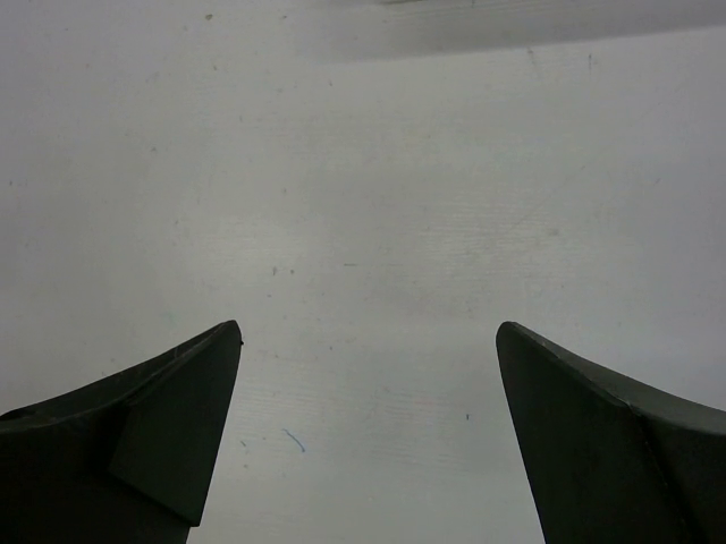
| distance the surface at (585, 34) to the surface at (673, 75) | 6.6 cm. |
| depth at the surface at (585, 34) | 31.9 cm. |
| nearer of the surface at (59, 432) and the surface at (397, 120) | The surface at (59, 432). |
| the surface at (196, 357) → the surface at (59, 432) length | 4.8 cm. |
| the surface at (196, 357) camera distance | 11.1 cm. |
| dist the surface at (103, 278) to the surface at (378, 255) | 25.1 cm. |
